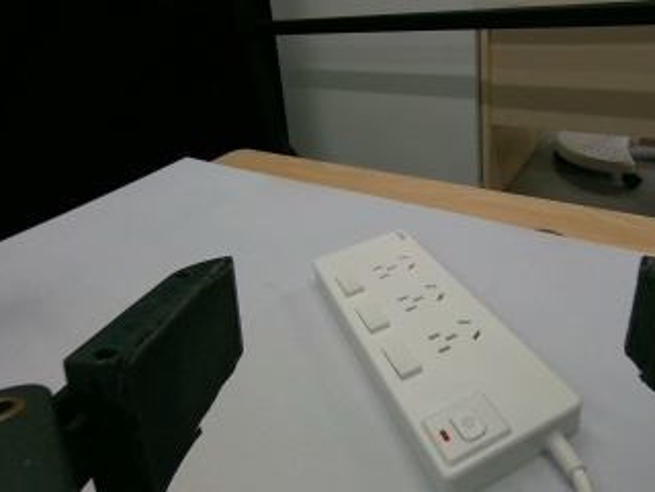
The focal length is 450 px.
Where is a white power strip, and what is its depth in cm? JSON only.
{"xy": [479, 404], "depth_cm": 23.6}
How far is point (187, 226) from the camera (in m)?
0.503
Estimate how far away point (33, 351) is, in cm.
35.2
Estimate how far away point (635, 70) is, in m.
1.234
